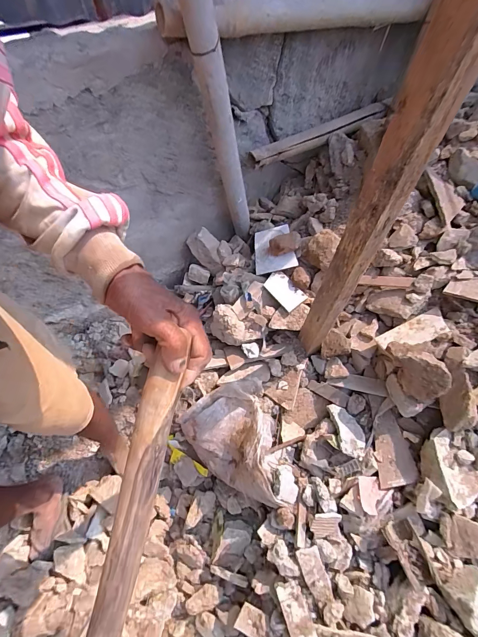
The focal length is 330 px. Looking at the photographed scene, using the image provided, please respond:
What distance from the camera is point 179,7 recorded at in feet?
1.936

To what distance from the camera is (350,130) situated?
110.0 centimetres

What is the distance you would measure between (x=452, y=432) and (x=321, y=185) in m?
0.844

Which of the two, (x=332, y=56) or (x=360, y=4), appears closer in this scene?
(x=360, y=4)

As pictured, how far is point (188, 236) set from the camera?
3.619 feet

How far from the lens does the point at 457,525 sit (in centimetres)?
65.3

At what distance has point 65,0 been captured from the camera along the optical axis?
23.09 inches

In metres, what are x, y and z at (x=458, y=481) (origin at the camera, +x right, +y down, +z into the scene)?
(0.435, 0.323, 0.643)

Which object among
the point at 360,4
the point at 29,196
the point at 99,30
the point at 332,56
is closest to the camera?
the point at 29,196

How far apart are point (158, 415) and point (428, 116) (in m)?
0.434

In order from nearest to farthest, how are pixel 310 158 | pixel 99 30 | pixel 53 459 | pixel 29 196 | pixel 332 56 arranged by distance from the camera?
1. pixel 29 196
2. pixel 99 30
3. pixel 332 56
4. pixel 53 459
5. pixel 310 158

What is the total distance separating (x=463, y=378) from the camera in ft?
2.158

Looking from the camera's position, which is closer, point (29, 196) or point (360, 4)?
point (29, 196)

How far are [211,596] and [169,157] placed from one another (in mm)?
1114

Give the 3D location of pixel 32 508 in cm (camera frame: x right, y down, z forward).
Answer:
(-55.1, 50.5, 86.6)

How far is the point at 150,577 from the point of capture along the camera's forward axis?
817mm

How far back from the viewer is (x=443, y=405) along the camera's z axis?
26.39 inches

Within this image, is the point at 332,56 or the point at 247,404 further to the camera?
the point at 332,56

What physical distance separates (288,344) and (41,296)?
0.733 m

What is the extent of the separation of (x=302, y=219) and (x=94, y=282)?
0.856m

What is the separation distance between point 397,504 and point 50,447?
3.328 feet

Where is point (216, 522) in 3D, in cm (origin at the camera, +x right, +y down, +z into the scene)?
(-5.9, 54.0, 85.9)

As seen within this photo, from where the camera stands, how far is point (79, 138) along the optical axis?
67.1 centimetres
